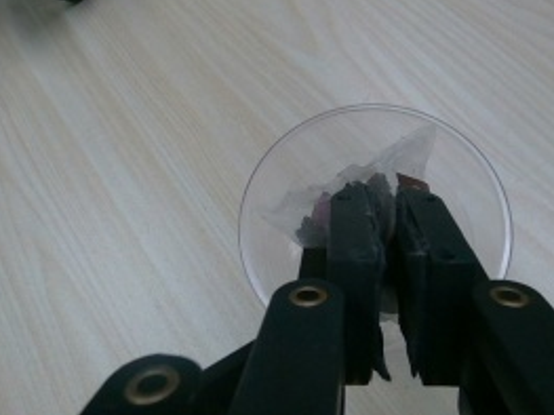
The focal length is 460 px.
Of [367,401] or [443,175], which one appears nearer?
[367,401]

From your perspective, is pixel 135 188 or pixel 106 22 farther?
pixel 106 22

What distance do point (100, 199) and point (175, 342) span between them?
0.083 metres

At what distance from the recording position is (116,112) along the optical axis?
0.848 ft

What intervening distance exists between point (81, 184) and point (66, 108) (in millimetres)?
49

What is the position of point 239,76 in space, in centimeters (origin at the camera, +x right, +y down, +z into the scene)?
(-2.0, -7.2, 25.7)

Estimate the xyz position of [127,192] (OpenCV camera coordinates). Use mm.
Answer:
(-73, -8, 239)

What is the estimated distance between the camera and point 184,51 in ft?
0.881

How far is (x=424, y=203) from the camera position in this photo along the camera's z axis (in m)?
0.098

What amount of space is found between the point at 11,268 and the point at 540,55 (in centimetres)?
29.3

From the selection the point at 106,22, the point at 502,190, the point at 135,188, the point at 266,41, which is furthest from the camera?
the point at 106,22

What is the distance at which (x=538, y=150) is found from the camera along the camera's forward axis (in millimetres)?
216

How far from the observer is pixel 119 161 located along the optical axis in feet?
0.811

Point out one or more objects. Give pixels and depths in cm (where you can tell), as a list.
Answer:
- wooden table (108, 152): 25.0 cm
- see-through tea bag (403, 156)
- clear round cup (470, 203)

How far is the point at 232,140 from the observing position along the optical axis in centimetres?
24.2

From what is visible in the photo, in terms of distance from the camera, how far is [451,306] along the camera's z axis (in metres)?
0.075

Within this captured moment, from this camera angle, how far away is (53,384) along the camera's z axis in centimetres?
21.0

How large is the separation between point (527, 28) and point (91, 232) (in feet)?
0.852
